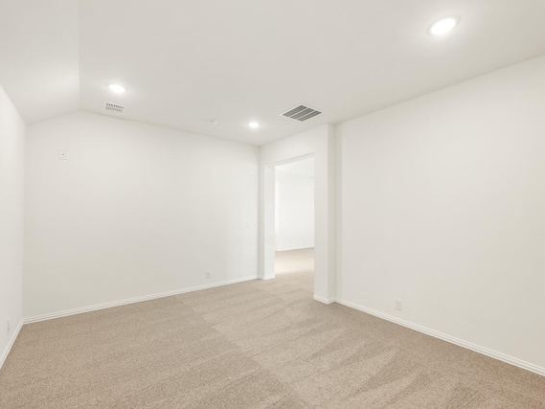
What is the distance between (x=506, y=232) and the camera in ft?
7.78

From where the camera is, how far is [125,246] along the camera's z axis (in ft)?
12.7

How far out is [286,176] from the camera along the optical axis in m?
9.48

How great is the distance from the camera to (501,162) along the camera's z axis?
2.40 m

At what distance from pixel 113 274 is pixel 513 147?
197 inches

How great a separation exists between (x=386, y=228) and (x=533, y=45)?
216 cm

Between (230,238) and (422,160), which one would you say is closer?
(422,160)

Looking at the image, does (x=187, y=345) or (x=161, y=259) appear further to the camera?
(x=161, y=259)

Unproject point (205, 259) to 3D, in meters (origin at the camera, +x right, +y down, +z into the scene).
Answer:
(-1.20, 0.98, 4.66)

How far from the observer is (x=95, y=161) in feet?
12.0

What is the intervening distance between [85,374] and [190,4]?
298 centimetres

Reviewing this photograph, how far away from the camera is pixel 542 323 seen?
7.08 ft

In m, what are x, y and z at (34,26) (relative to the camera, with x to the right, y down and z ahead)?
(-1.61, -1.20, 1.76)

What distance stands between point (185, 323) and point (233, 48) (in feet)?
10.0

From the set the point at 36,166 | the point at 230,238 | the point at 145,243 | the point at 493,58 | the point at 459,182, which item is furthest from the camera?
the point at 230,238

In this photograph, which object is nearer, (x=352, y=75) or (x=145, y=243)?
(x=352, y=75)

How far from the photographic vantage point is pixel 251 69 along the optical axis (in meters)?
2.51

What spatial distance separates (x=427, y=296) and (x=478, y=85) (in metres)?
2.30

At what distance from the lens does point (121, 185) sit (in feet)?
12.7

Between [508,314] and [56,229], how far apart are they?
16.8 feet

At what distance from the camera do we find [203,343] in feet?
8.87

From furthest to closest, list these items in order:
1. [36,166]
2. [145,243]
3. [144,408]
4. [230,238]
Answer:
[230,238] → [145,243] → [36,166] → [144,408]

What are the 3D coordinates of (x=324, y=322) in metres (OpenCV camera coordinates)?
(0.65, 1.47, 3.19)
